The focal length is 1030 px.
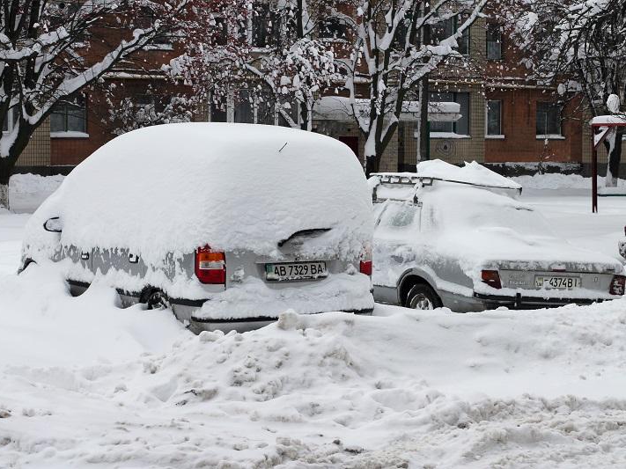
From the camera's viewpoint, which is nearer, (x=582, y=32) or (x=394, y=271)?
(x=394, y=271)

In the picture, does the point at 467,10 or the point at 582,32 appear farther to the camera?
the point at 467,10

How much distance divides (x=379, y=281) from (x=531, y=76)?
33.9 meters

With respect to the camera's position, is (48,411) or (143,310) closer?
(48,411)

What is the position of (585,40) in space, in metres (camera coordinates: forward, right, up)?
(15.75, 4.17, 2.97)

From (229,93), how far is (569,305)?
76.0ft

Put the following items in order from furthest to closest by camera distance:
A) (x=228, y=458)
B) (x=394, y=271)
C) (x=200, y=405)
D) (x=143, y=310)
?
(x=394, y=271) → (x=143, y=310) → (x=200, y=405) → (x=228, y=458)

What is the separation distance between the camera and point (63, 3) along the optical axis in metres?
30.5

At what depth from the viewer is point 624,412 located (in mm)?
5687

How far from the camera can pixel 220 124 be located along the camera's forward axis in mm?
8082

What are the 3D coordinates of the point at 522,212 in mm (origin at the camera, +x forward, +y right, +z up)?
(9905, 2013, 211)

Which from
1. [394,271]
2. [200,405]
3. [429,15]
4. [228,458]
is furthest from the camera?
[429,15]

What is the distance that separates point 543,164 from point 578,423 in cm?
4183

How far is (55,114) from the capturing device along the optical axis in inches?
1508

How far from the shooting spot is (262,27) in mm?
40635

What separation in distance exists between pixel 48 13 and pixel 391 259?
859 inches

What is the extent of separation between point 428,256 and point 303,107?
791 inches

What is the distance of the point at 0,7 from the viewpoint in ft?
83.2

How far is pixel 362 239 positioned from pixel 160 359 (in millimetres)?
2040

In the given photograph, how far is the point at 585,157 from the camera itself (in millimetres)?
47598

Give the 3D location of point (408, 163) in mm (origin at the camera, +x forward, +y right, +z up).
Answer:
(42950, 3996, 2969)

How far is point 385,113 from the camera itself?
2960 cm

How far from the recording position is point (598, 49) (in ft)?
55.9
